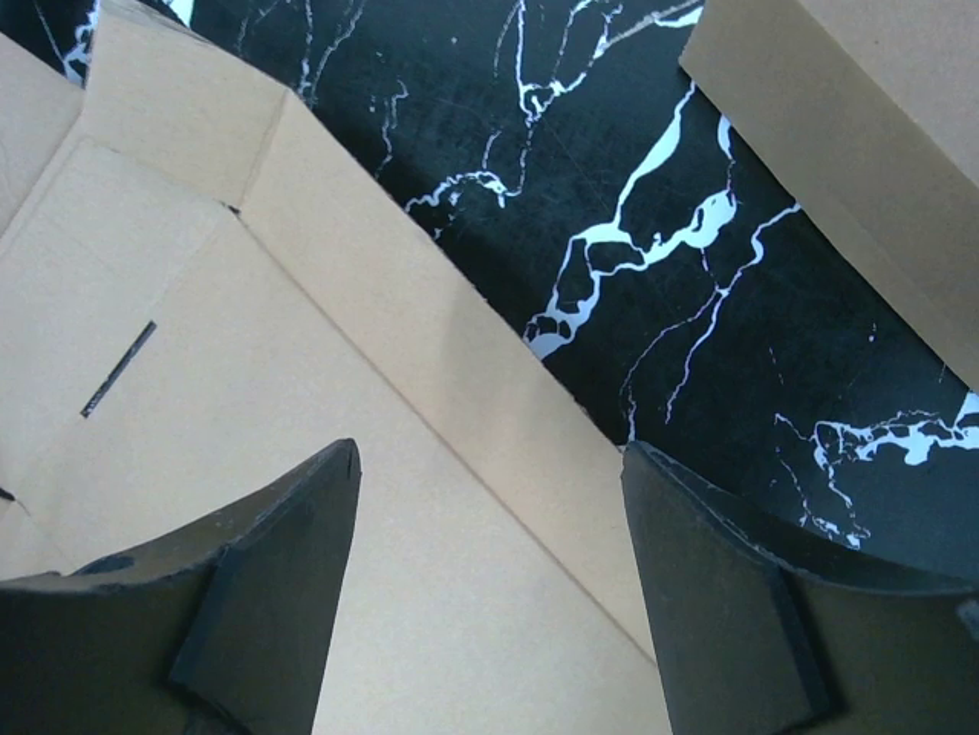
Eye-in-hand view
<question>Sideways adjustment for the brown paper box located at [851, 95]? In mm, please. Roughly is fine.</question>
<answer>84 to the right</answer>
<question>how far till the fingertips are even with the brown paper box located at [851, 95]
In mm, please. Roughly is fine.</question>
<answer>55</answer>
